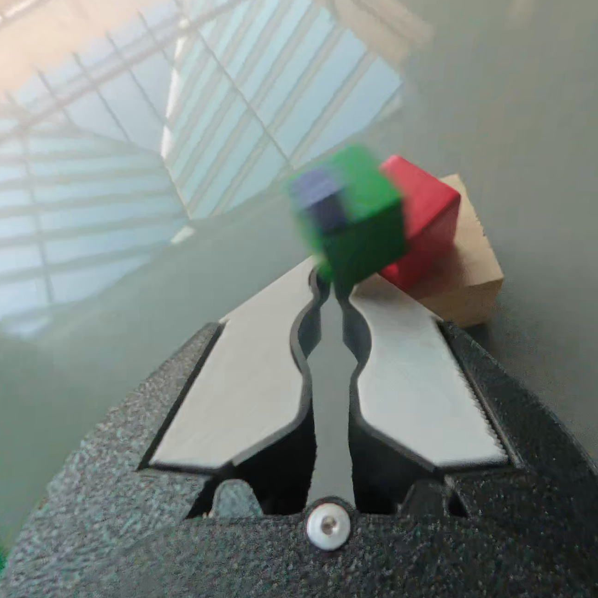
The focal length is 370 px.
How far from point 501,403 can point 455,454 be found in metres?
0.02

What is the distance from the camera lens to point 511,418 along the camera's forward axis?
6.8cm

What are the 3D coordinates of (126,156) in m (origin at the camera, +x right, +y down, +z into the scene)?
(-0.130, -0.110, 0.299)

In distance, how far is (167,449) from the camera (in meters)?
0.07

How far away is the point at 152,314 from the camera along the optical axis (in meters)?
0.23

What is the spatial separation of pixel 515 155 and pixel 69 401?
289 millimetres

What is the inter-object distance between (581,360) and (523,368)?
0.02 m

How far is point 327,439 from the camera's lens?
0.567 feet

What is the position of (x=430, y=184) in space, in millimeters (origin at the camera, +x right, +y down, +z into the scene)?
(45, -39, 120)

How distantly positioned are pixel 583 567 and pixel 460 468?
20 mm

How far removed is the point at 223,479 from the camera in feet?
0.21

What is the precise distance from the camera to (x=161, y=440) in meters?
0.07

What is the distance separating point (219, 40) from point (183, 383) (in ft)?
1.13

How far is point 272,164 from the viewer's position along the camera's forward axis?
250 millimetres

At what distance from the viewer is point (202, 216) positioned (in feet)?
0.82

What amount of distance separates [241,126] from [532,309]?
0.23 metres

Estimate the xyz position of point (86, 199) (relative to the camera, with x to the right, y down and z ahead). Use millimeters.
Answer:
(-155, -75, 294)

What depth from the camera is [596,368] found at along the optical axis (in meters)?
0.15
